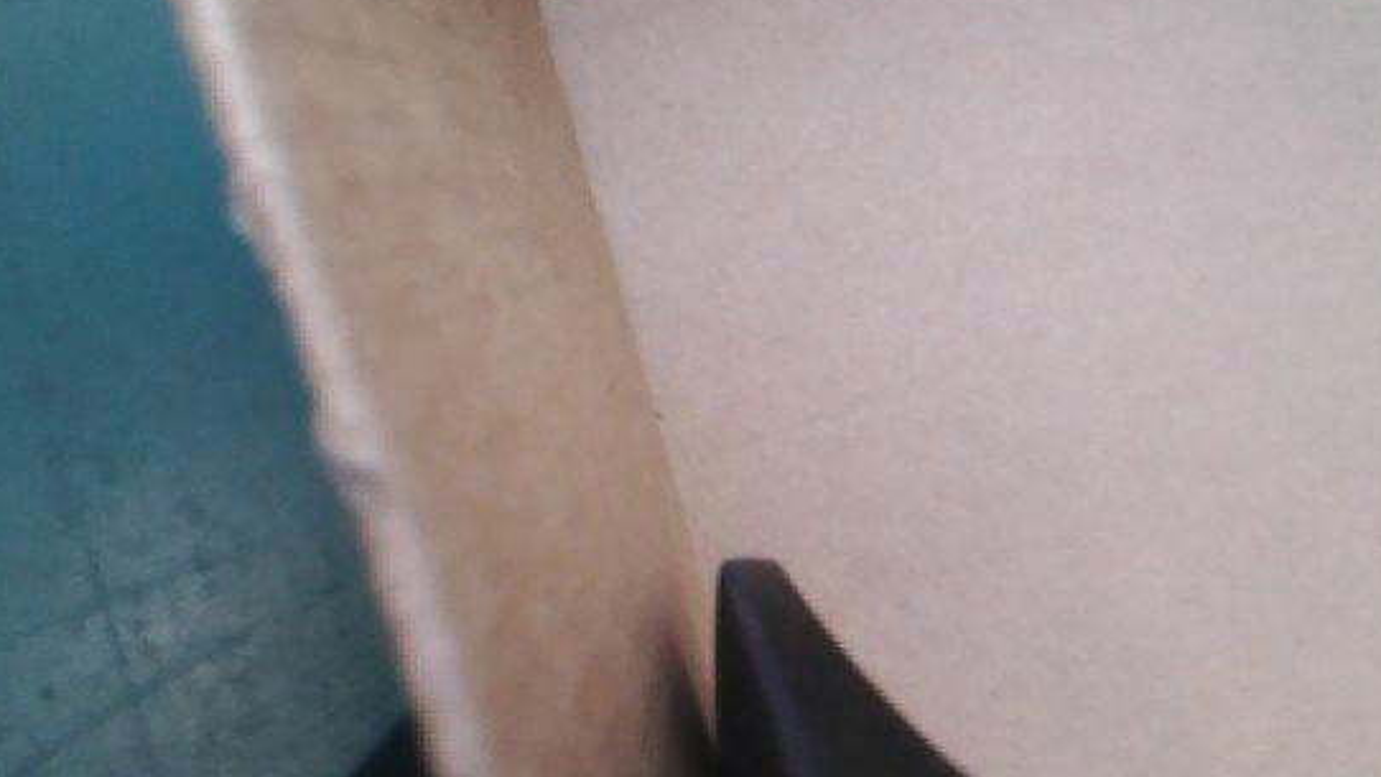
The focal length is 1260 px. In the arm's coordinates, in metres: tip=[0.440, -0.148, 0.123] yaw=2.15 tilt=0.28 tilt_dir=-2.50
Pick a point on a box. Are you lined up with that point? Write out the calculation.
Box: at (890, 187)
Going straight down, the gripper lands at: (648, 542)
Gap right in the image ≈ 0.031 m
Gap up in the image ≈ 0.044 m
Image right, in the arm's axes = (cos(yaw), sin(yaw)) = (cos(2.15), sin(2.15)) = (-0.547, 0.837)
Image up, in the arm's axes = (-sin(yaw), cos(yaw)) = (-0.837, -0.547)
Move = gap right × image right + gap up × image up = 0.031 × (-0.547, 0.837) + 0.044 × (-0.837, -0.547) = (-0.054, 0.002) m
Goal = tip + move = (0.440, -0.148) + (-0.054, 0.002) = (0.386, -0.146) m
Distance to move = √((-0.054)² + 0.002²) = 0.054 m
Lined up (within 0.02 m)? 0.054 ≥ 0.02, so no
